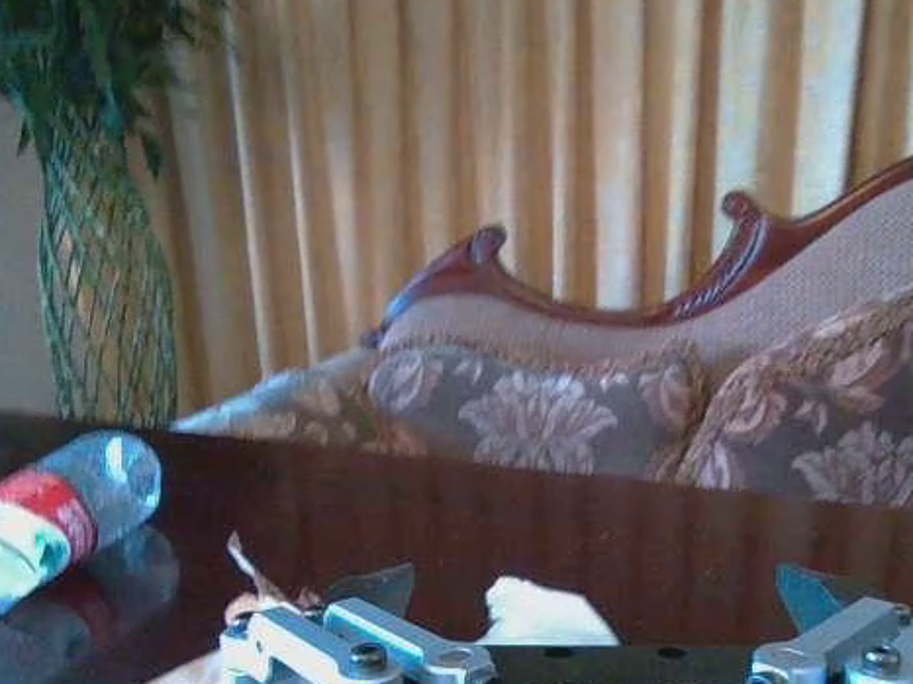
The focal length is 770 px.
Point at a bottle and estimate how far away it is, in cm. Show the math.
Position in the image: (30, 526)
Opposite edges: (4, 481), (63, 573)
Span in the image = √((63 - 4)² + (573 - 481)²) = 109 px
True span ≈ 6.2 cm
Distance = focal length × true span / span in the image = 770 × 6.2 / 109 = 43.8 cm
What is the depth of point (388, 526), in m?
0.500
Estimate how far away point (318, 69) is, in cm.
232.0
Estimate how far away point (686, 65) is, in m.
2.030
